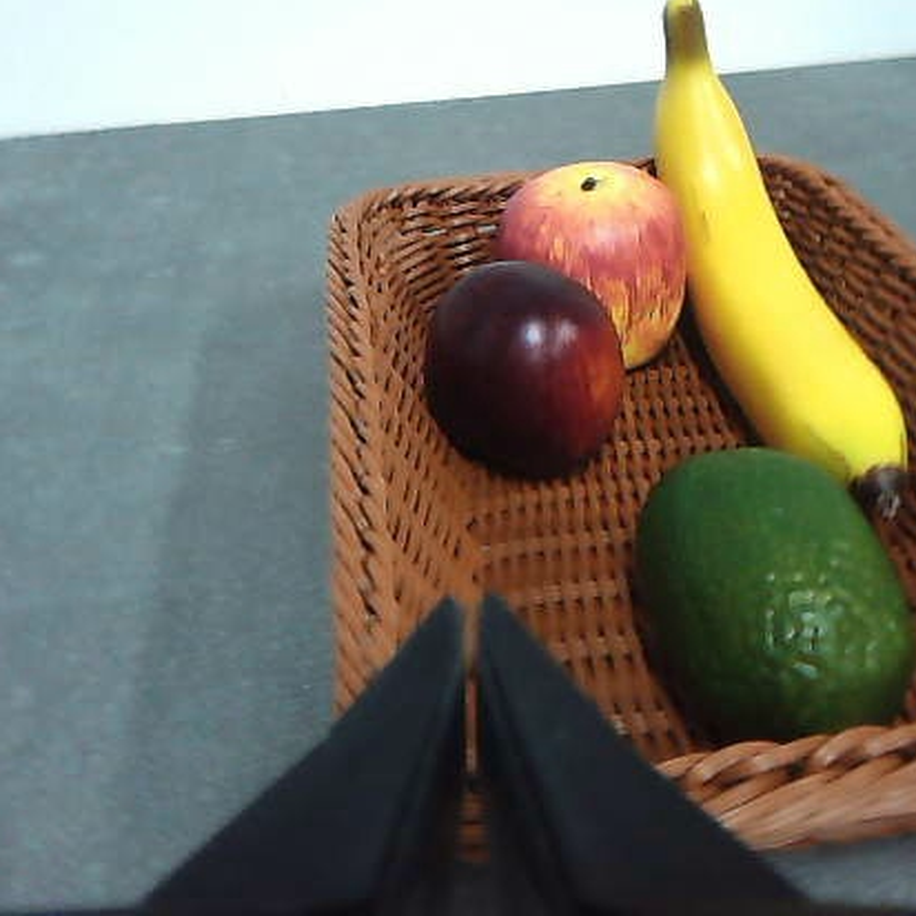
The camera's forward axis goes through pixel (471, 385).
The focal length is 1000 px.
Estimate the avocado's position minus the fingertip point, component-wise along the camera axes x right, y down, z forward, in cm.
(6.5, 1.6, 9.3)
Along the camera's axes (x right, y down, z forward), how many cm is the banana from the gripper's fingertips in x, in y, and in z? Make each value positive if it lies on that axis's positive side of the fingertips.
(9.6, -6.4, 21.8)
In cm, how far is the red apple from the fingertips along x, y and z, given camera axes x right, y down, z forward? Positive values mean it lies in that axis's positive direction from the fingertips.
(4.2, -7.6, 21.3)
